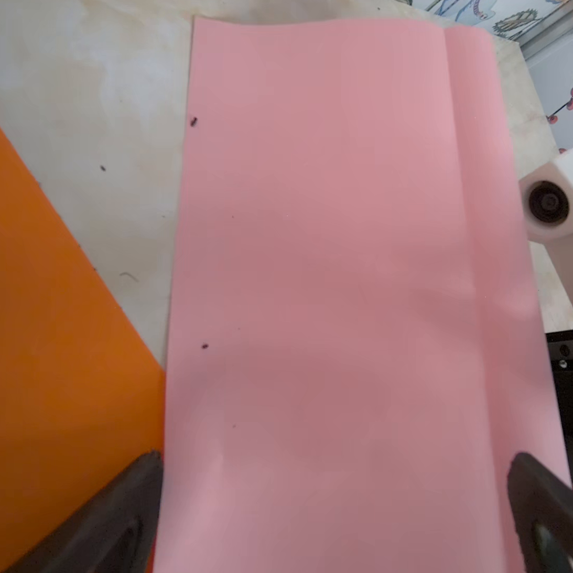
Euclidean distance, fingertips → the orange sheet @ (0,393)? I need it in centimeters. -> 8.3 cm
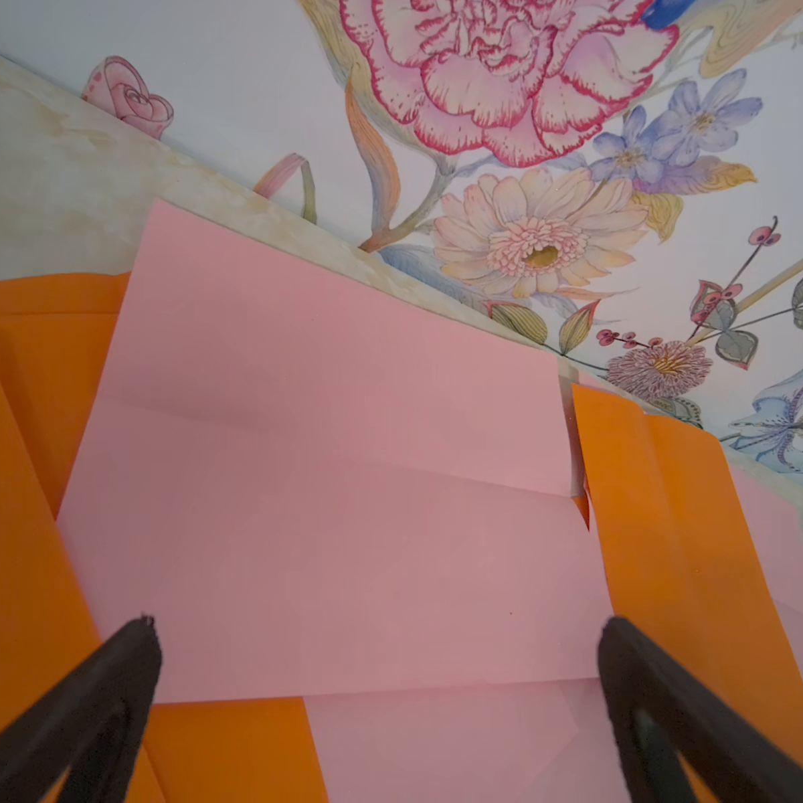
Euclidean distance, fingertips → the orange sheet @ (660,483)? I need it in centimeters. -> 34.4 cm
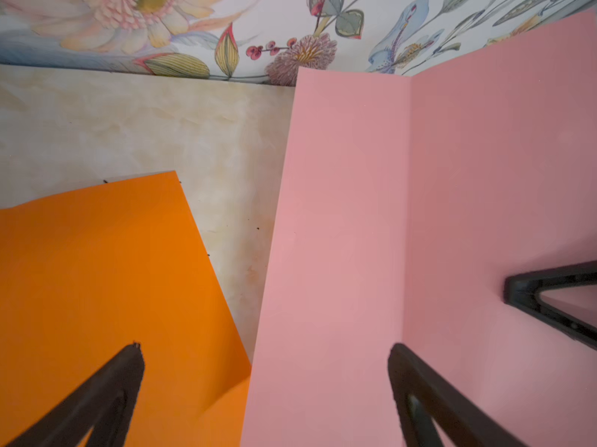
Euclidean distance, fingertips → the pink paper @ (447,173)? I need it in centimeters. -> 18.2 cm
